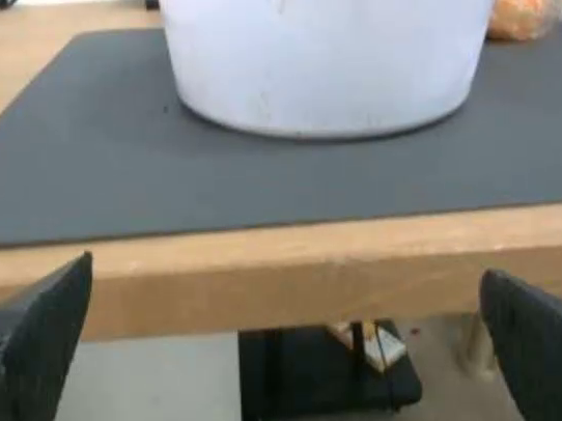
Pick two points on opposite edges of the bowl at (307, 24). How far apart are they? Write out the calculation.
Real size ≈ 17.4 cm
Edge pixels: (164, 24), (486, 24)
Size in the image = 486 - 164 = 322 px
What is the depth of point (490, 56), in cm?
38.0
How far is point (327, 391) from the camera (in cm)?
126.2
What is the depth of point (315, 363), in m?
1.335
